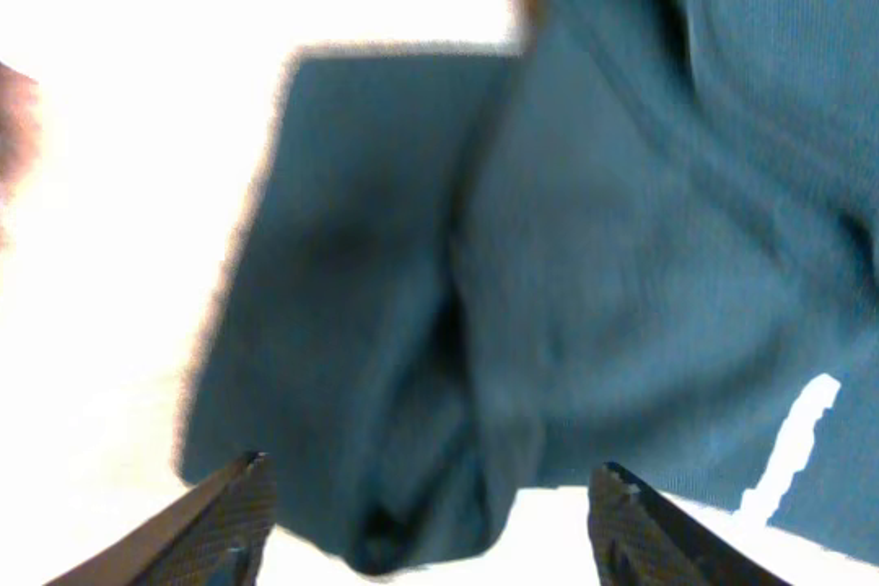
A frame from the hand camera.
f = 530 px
gap fingertips the black fabric at (601, 233)	9.8 cm
